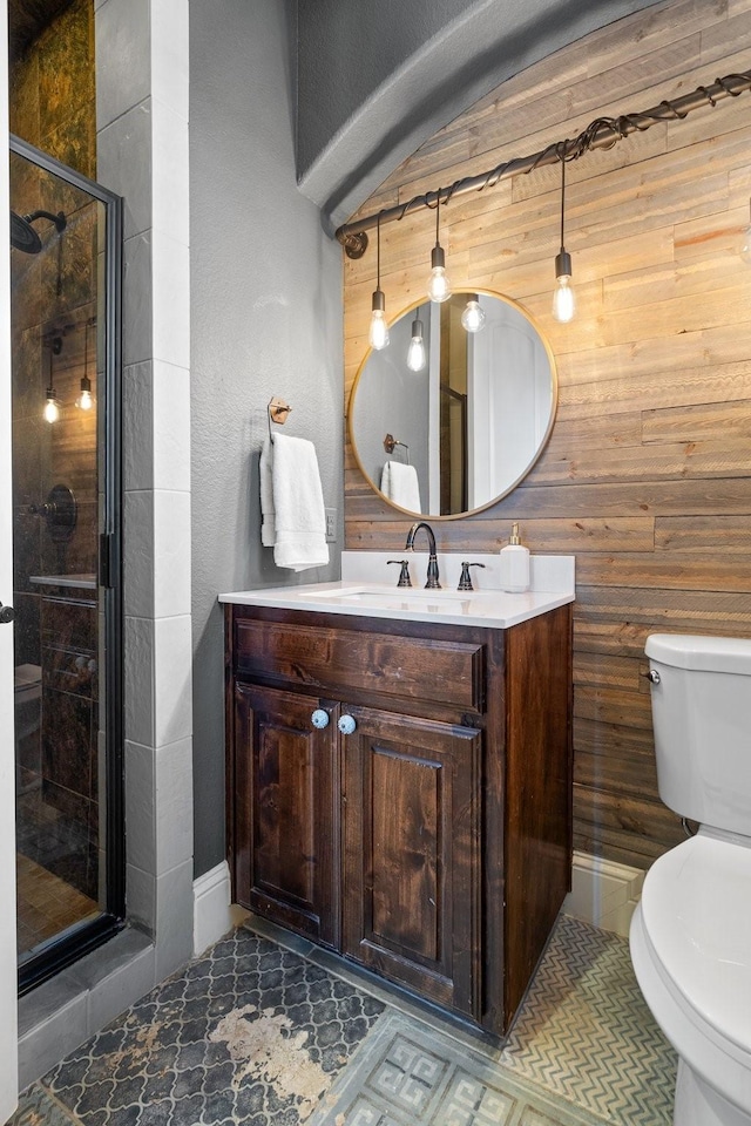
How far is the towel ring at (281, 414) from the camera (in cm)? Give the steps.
Opposite edges: (286, 402), (271, 436)
Actual span ≈ 11.3 cm
Span in pixels = √((286 − 271)² + (436 − 402)²) = 37 px
Focal length ≈ 580 px
Depth = focal length × actual span / span in pixels = 580 × 11.3 / 37 = 177.1 cm
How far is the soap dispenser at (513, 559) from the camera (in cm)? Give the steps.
Opposite edges: (513, 524), (516, 593)
Actual span ≈ 19.3 cm
Span in pixels = √((516 − 513)² + (593 − 524)²) = 69 px
Depth = focal length × actual span / span in pixels = 580 × 19.3 / 69 = 162.2 cm
